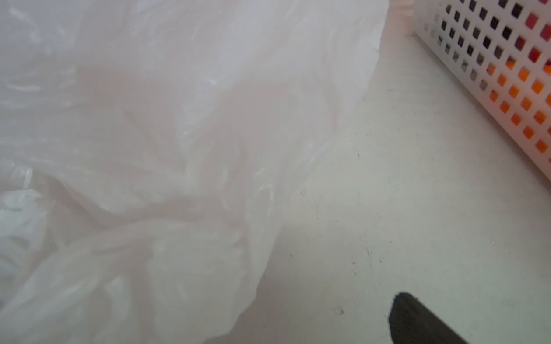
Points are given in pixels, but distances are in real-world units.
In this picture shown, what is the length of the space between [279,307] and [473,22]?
0.221 meters

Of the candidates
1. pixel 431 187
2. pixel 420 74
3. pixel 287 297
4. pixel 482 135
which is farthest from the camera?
pixel 420 74

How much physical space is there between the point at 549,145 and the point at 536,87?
1.30 inches

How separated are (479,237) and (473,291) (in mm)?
31

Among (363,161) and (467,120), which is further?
(467,120)

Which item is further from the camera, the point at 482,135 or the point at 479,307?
the point at 482,135

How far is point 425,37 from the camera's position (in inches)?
10.93

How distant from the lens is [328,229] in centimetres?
18.1

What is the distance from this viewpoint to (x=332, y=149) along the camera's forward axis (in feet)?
0.681

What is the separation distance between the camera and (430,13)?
0.257m

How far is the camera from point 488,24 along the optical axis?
0.202m

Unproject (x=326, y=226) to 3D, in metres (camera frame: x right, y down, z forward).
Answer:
(0.029, 0.029, 0.181)

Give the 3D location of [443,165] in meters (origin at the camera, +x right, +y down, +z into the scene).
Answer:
(0.110, -0.005, 0.207)

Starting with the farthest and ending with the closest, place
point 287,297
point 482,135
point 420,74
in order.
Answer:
point 420,74, point 482,135, point 287,297

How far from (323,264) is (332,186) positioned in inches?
1.83

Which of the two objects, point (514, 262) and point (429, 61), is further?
point (429, 61)

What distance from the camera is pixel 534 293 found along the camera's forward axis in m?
0.170

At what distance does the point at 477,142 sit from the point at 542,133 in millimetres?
34

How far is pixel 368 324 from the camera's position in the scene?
157 mm

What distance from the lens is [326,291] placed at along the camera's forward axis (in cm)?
16.4

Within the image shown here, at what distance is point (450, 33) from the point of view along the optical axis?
0.243 metres

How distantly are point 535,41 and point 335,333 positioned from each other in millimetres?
185

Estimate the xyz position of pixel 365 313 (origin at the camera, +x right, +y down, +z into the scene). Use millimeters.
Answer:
(44, 66, 160)
